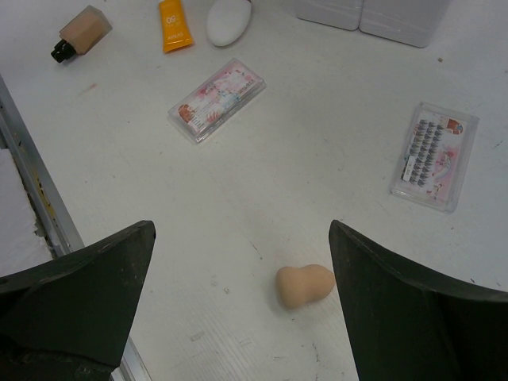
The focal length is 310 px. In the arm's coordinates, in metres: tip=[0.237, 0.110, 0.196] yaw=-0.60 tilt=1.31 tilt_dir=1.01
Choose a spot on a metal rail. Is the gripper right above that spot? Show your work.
Metal rail: at (45, 195)
Spot straight below the gripper: (269, 284)
Error right in the picture: about -0.291 m
Error up in the picture: about 0.115 m
Picture right, in the arm's axes = (cos(yaw), sin(yaw)) = (cos(-0.60), sin(-0.60)) = (0.825, -0.565)
Picture up, in the arm's axes = (-sin(yaw), cos(yaw)) = (0.565, 0.825)
Move = error right * picture right + error up * picture up = -0.291 * (0.825, -0.565) + 0.115 * (0.565, 0.825) = (-0.175, 0.259) m
New position = tip + move = (0.237, 0.110) + (-0.175, 0.259) = (0.062, 0.369) m
Length of the move = sqrt((-0.175)^2 + 0.259^2) = 0.313 m
Lined up (within 0.02 m)? 0.313 >= 0.02, so no
